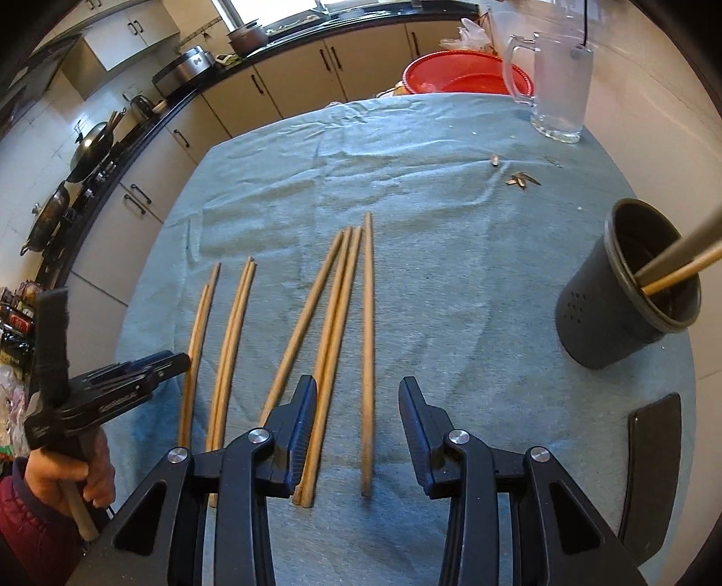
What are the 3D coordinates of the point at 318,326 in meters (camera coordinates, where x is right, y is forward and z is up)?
(-0.030, 0.222, -0.012)

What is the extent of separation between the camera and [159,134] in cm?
81.5

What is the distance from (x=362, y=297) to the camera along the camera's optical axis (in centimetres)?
22.3

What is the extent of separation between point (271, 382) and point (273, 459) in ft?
0.48

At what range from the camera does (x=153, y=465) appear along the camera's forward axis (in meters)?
0.20

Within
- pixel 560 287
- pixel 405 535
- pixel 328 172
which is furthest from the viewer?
pixel 328 172

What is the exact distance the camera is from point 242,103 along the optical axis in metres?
1.08

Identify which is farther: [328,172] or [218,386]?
[328,172]

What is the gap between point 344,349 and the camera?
20.9 cm

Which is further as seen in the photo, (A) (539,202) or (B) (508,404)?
(A) (539,202)

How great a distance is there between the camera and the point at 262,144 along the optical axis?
38.8 cm

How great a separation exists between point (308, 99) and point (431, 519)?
159.0 cm

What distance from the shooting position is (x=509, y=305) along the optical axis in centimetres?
18.8

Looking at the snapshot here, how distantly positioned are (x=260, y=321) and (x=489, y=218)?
0.23 metres

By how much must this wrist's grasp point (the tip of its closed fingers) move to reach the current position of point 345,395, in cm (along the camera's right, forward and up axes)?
(-0.8, 6.5, -2.4)

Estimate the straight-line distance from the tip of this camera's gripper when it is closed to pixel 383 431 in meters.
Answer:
0.07

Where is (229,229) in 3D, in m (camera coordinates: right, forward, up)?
(-0.155, 0.307, 0.101)

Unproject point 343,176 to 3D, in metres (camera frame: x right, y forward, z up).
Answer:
(-0.014, 0.291, 0.156)

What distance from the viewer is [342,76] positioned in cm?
97.0

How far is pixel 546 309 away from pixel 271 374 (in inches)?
8.94

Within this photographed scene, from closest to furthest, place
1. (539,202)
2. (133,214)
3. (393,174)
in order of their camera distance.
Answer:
(539,202) → (393,174) → (133,214)

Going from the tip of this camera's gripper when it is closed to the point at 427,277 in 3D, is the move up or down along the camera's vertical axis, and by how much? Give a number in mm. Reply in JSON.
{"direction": "up", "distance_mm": 64}

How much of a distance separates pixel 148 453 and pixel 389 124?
0.52 metres

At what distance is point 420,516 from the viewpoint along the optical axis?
145 mm

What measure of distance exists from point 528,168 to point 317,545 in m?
0.41

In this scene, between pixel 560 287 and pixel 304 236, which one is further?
pixel 304 236

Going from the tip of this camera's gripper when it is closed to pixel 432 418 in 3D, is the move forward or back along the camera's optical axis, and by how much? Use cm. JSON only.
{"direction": "back", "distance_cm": 4.1}
